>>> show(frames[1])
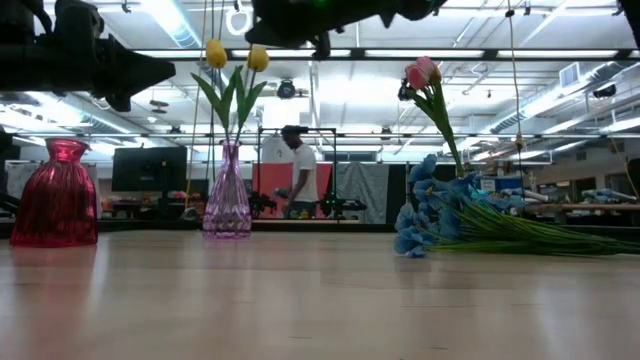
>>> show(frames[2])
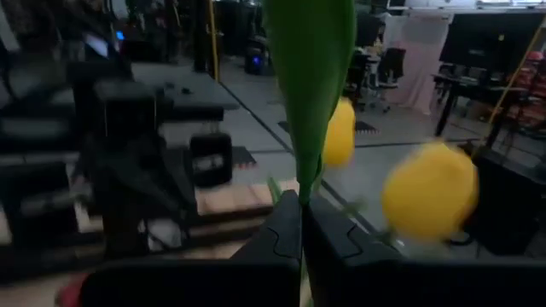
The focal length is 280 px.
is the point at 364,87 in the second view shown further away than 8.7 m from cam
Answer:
no
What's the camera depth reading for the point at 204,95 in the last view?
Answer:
around 0.83 m
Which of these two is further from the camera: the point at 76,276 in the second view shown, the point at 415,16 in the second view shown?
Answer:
the point at 415,16 in the second view shown
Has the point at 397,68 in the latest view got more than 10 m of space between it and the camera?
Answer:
no
